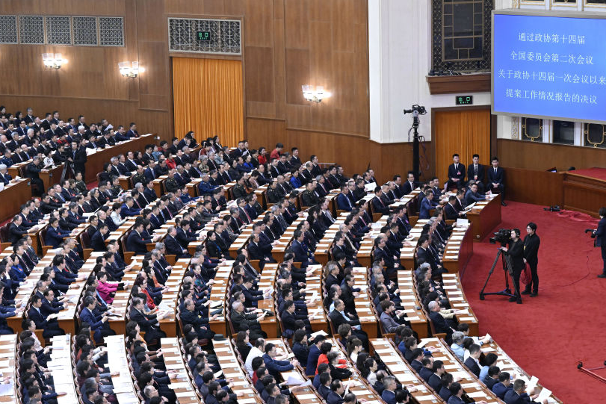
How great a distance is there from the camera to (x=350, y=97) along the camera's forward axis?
2699cm

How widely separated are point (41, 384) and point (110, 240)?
672 cm

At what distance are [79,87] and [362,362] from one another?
19.9 m

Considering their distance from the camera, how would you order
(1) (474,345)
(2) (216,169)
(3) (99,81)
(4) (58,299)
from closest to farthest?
(1) (474,345), (4) (58,299), (2) (216,169), (3) (99,81)

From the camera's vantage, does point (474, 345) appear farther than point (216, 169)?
No

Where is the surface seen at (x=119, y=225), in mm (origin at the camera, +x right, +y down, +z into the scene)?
(-3500, 457, 21507)

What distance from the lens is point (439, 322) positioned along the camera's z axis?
1616 cm

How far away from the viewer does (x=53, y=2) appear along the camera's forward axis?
31682 mm

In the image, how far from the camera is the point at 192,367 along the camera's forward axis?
47.4ft

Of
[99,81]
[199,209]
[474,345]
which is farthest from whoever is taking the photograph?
[99,81]

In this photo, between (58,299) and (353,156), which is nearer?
(58,299)

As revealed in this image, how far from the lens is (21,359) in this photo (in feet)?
45.9

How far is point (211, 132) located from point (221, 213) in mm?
8662

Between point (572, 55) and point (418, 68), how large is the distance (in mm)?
3515

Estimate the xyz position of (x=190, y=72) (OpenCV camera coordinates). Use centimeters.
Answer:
(-302, -348, 3035)

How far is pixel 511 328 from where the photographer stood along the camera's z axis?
58.5ft

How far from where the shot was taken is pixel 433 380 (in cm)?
1378

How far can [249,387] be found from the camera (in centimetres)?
1375

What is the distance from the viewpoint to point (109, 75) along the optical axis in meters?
31.6

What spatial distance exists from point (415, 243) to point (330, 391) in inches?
297

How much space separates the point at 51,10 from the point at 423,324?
1933 cm

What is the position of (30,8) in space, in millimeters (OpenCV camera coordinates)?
(-7759, -5506, 32032)

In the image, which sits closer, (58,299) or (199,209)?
(58,299)
